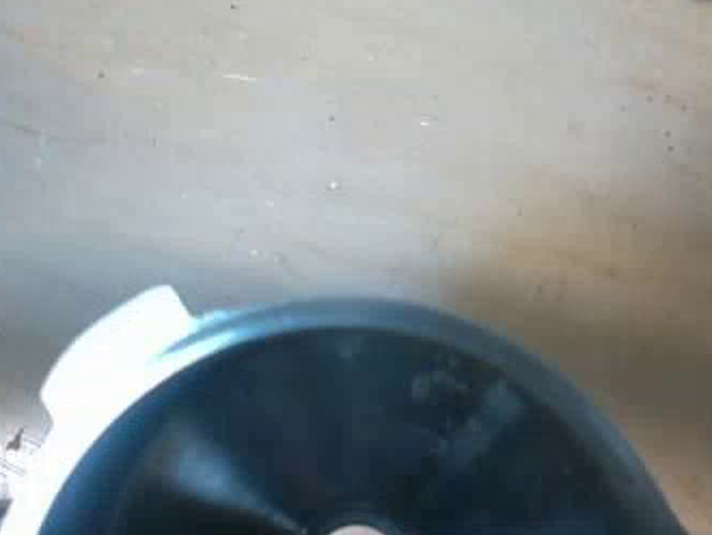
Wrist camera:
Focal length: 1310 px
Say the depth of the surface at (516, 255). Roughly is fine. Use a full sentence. The camera is separated from the surface at (516, 255) by 25 centimetres.
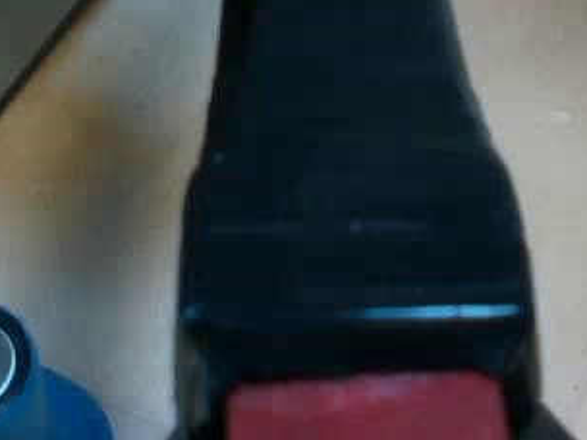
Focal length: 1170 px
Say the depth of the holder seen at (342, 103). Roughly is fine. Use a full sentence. The camera is separated from the holder seen at (342, 103) by 9 centimetres.
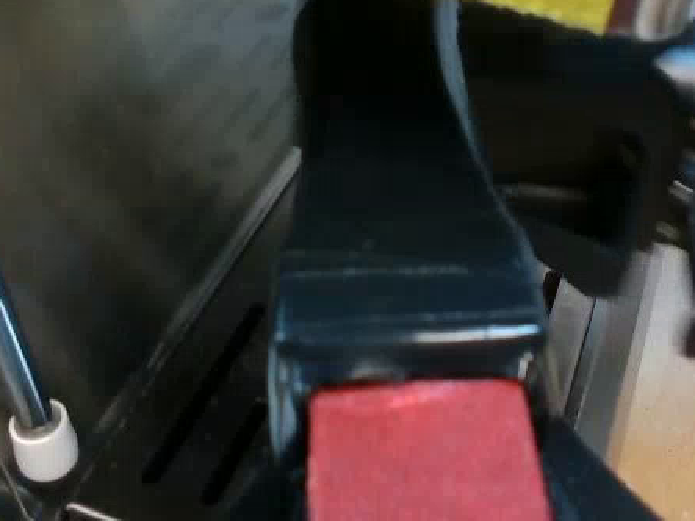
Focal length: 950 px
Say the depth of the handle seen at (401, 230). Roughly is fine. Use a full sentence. The camera is separated from the handle seen at (401, 230) by 9 centimetres.
